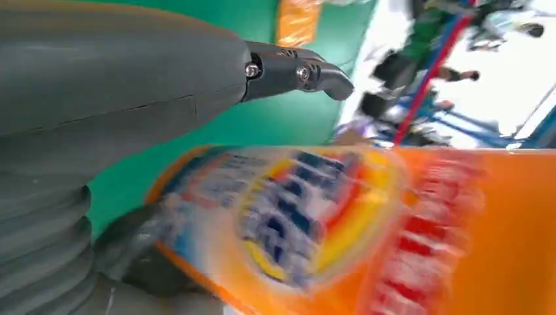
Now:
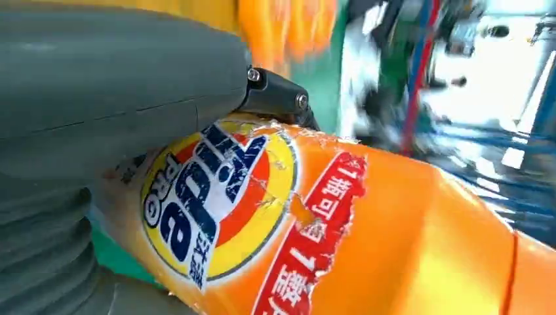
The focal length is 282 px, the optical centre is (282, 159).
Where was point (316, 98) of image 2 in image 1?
[341, 48]
